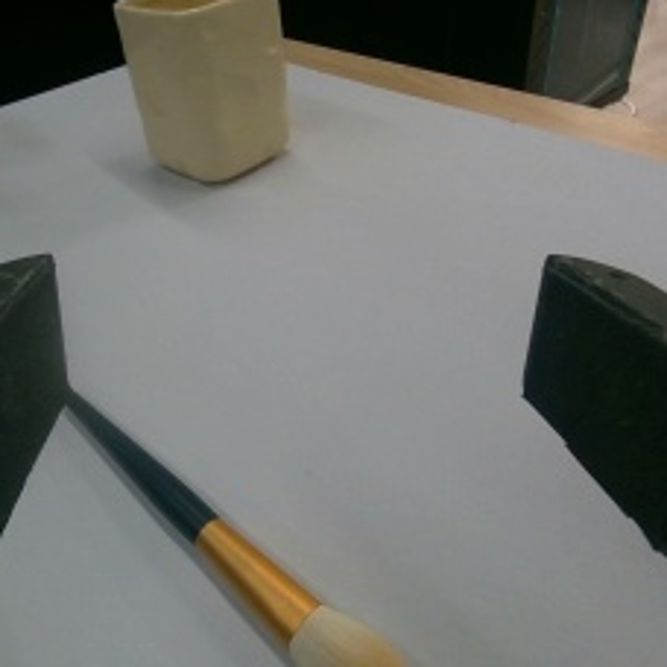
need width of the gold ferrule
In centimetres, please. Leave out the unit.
1.4
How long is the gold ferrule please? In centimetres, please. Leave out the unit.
4.3
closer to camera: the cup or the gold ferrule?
gold ferrule
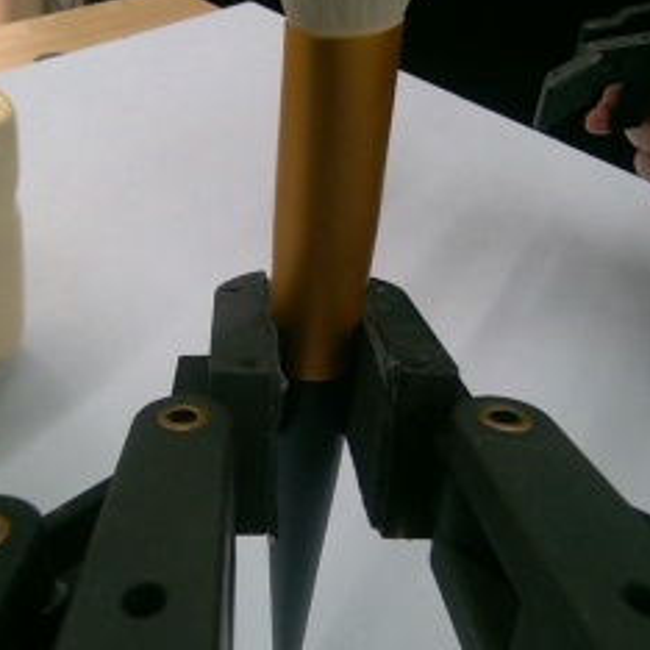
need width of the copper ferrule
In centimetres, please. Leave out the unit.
1.5
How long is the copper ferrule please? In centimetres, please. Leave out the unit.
4.8
